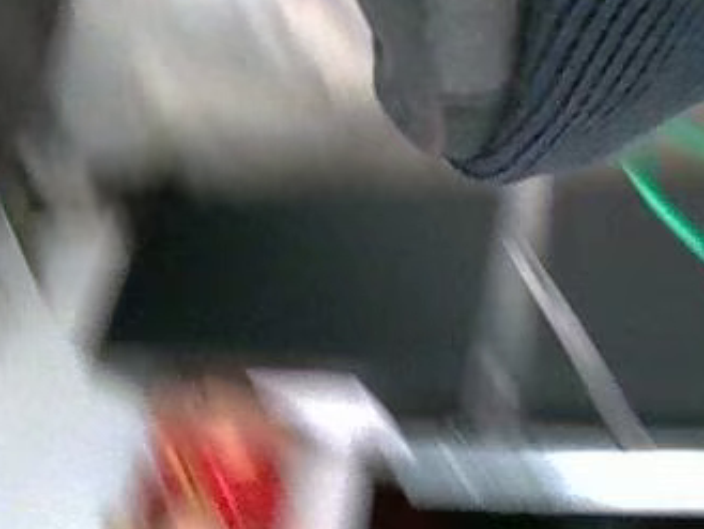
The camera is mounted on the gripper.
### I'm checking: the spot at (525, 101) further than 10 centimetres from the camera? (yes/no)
No

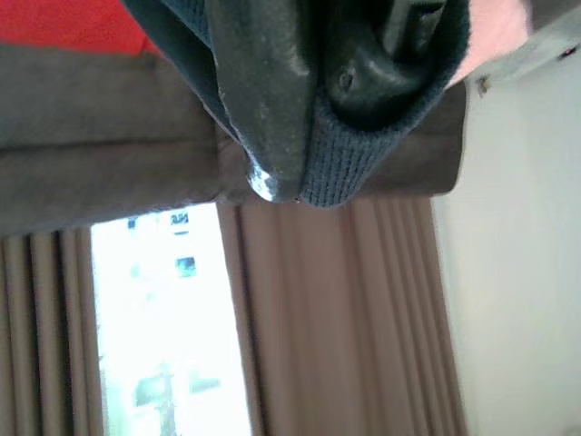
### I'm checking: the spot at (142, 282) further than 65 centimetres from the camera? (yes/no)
Yes

